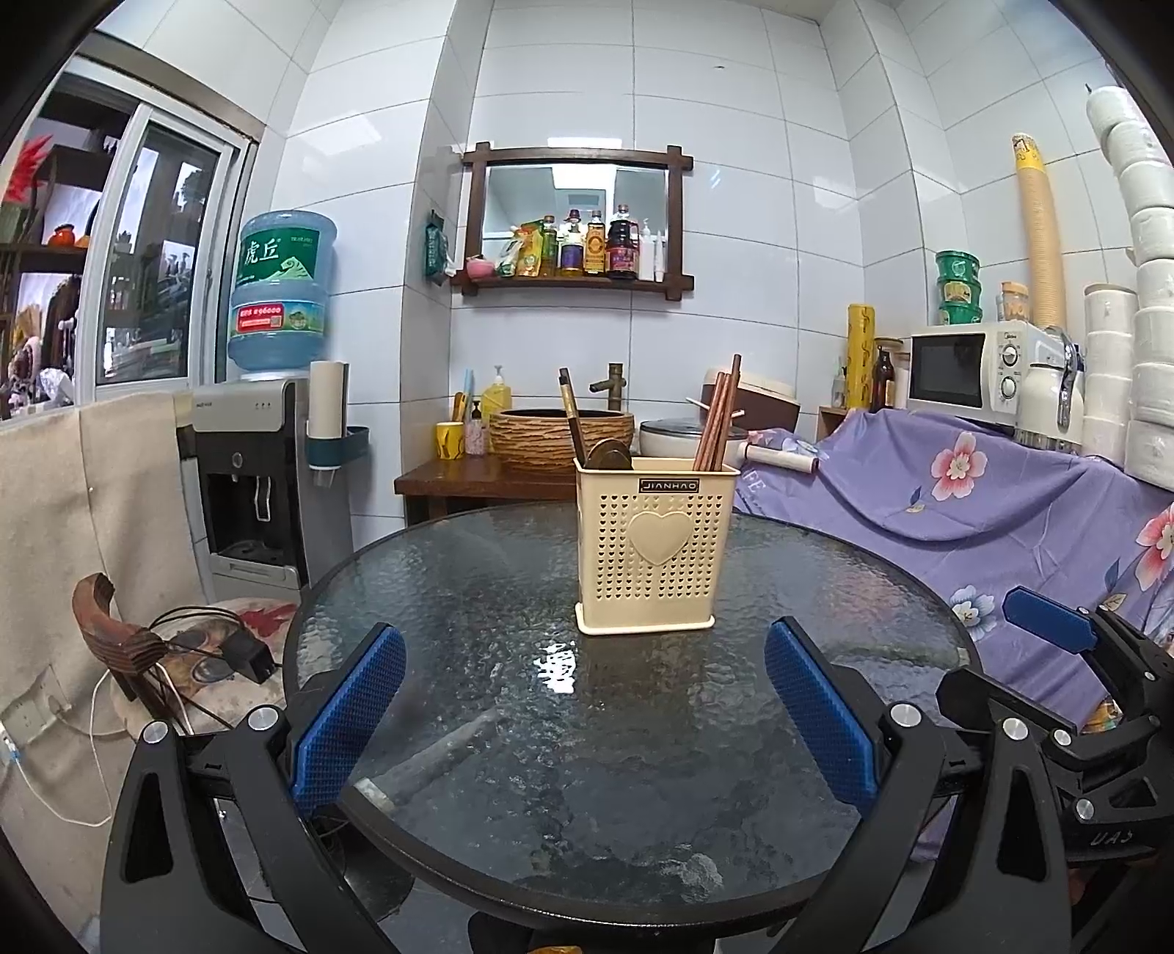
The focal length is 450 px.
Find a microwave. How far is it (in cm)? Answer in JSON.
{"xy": [963, 369], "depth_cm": 80.6}
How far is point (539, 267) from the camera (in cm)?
126.3
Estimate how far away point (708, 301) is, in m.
1.37
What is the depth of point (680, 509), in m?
0.38
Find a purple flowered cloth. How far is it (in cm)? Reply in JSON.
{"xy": [927, 508], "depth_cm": 78.0}
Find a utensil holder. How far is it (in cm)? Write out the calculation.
Pixel: (654, 525)
Endpoints: (579, 546), (724, 546)
Span in pixels = 724 - 579 = 145 px
Actual span: about 13.4 cm
Distance from the camera = focal length * actual span / span in pixels = 450 * 13.4 / 145 = 41.6 cm
